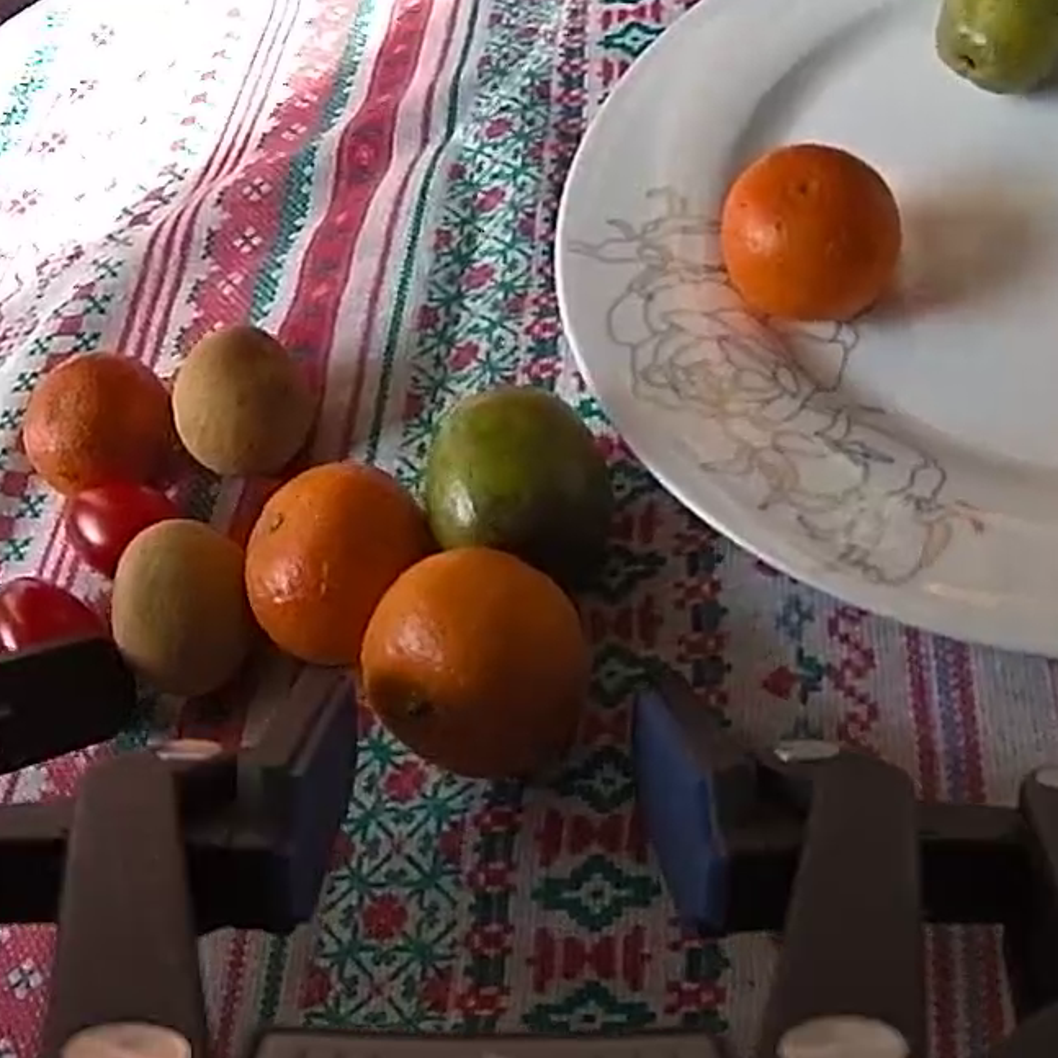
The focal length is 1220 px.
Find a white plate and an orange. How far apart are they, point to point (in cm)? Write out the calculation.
White plate: pixel (993, 458), depth ≈ 17.1 cm
Orange: pixel (339, 533), depth ≈ 18.5 cm
Gap in the image plane ≈ 9.9 cm
Depth gap = 18.5 - 17.1 = 1.4 cm
Straight-line distance = √(gap in the image plane² + depth gap²) = √(9.9² + 1.4²) = 10.0 cm
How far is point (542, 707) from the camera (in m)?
0.159
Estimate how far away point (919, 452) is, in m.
0.175
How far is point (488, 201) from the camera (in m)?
0.264
